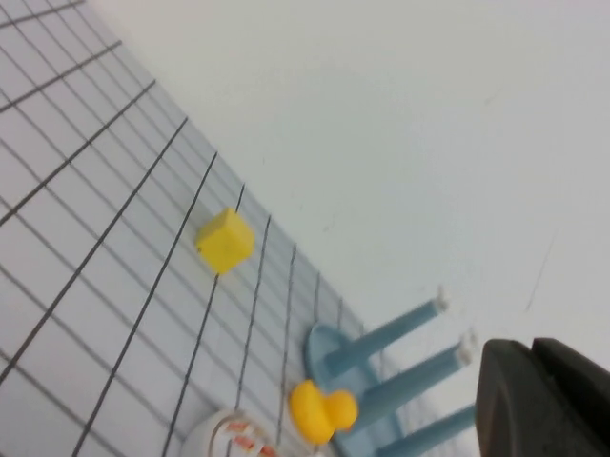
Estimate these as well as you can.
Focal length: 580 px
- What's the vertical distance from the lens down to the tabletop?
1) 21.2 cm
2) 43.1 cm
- 1
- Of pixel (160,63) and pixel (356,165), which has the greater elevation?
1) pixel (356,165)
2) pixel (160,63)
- 1
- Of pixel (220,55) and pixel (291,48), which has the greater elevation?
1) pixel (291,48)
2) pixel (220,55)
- 1
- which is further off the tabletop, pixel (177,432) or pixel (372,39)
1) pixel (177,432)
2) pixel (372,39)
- 2
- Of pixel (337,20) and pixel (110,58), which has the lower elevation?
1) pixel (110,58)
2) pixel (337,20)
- 1
